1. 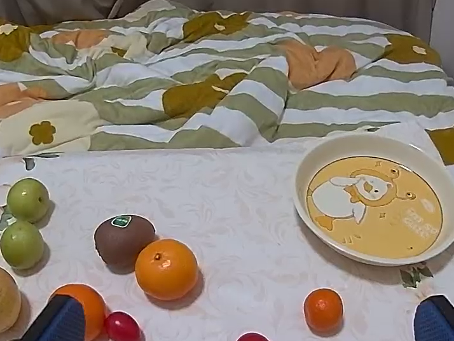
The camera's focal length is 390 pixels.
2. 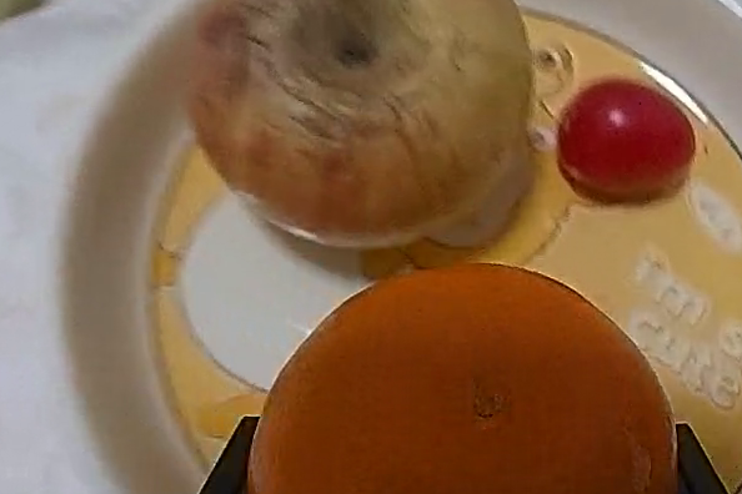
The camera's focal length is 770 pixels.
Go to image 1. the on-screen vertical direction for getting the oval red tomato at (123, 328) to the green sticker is up
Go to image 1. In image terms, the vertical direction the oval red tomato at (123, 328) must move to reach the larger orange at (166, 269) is up.
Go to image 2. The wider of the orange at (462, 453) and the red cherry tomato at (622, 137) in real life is the orange.
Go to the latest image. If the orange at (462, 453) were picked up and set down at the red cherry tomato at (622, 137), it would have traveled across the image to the right.
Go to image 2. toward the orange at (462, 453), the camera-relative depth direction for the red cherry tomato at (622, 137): closer
